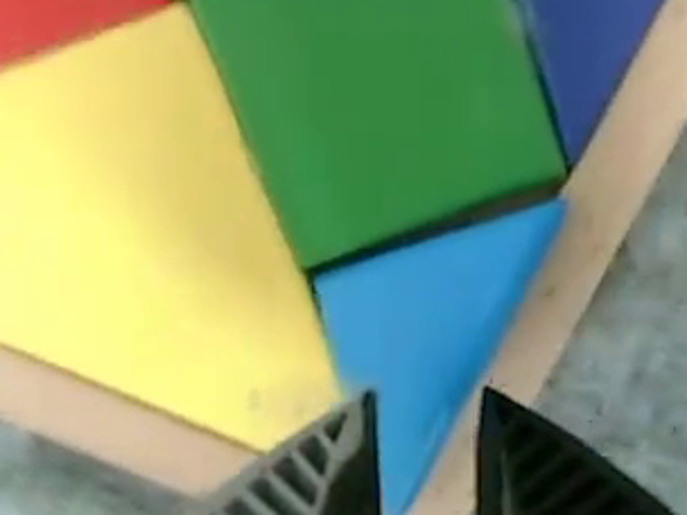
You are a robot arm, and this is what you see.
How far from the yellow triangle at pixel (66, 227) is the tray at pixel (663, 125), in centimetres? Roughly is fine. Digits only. 7
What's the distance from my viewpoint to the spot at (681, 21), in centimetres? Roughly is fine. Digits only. 12
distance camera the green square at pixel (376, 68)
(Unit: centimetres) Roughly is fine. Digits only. 12
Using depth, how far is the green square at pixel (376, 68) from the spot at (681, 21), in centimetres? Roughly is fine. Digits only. 4
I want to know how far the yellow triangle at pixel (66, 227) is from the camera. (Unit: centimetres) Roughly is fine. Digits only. 13
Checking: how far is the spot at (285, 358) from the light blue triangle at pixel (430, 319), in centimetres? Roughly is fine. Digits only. 2
